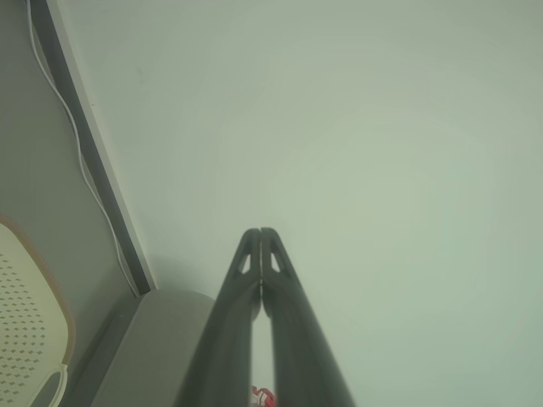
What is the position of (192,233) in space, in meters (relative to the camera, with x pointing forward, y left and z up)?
(0.852, 0.245, -0.092)

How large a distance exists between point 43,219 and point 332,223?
2.354 ft

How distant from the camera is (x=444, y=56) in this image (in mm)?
610

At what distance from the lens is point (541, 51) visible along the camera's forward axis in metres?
0.599

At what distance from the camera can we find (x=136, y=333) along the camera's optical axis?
0.671 m

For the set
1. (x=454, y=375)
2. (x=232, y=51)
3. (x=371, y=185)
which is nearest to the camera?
(x=232, y=51)

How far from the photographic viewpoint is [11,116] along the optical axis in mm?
526

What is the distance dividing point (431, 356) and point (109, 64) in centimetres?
138.9

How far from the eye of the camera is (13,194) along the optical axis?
519 millimetres

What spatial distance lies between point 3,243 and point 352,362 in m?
1.155

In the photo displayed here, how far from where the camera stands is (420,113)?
0.665 m

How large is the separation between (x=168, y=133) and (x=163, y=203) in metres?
0.211

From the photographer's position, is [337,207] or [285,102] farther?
[337,207]

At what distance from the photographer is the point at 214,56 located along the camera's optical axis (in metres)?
0.622

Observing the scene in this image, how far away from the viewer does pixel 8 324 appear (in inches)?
17.09

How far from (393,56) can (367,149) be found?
20.9cm

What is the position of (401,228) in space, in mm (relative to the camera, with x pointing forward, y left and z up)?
(801, -378, -73)

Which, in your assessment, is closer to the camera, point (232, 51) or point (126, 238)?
point (232, 51)

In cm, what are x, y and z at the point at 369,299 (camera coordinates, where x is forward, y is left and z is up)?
(92.1, -33.2, -32.3)

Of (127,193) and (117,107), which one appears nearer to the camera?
(117,107)

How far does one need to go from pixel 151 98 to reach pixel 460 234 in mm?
916

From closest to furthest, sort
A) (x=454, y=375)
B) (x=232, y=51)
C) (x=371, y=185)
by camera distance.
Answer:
1. (x=232, y=51)
2. (x=371, y=185)
3. (x=454, y=375)

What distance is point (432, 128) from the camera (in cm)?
67.9
